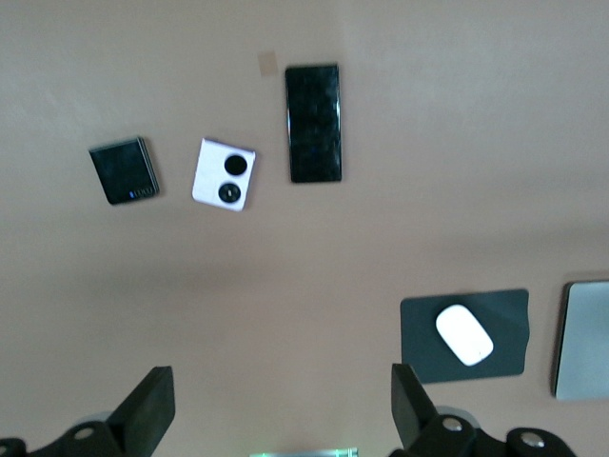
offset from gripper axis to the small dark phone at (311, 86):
2 cm right, 23 cm up
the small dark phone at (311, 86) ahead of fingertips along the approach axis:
35 cm
